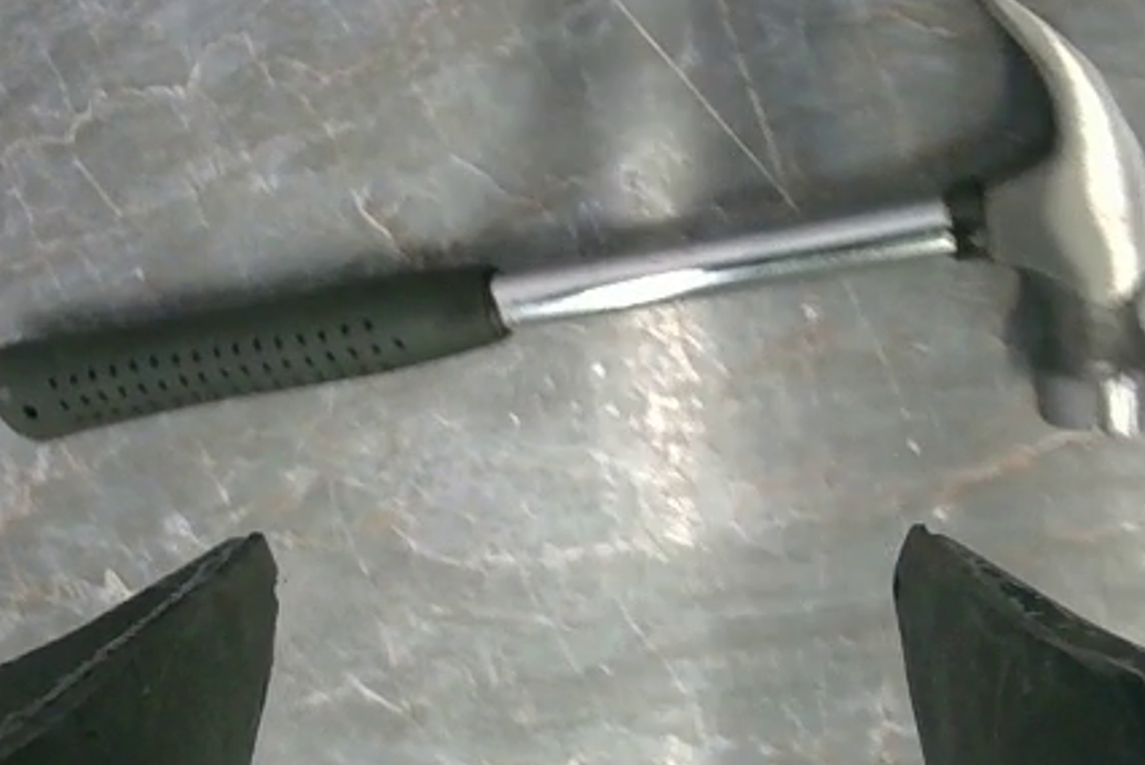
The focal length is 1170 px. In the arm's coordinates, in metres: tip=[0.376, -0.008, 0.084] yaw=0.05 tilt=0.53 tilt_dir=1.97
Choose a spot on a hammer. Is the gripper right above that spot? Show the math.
Hammer: pixel (1063, 224)
Where the gripper would land: (665, 373)
Error right in the picture: about 0.062 m
Error up in the picture: about 0.034 m
Picture right, in the arm's axes = (cos(yaw), sin(yaw)) = (cos(0.05), sin(0.05)) = (0.999, 0.050)
Picture up, in the arm's axes = (-sin(yaw), cos(yaw)) = (-0.050, 0.999)
Move = error right * picture right + error up * picture up = 0.062 * (0.999, 0.050) + 0.034 * (-0.050, 0.999) = (0.060, 0.037) m
Goal = tip + move = (0.376, -0.008) + (0.060, 0.037) = (0.436, 0.029) m
Distance to move = sqrt(0.060^2 + 0.037^2) = 0.070 m
Lined up (within 0.02 m)? 0.070 >= 0.02, so no
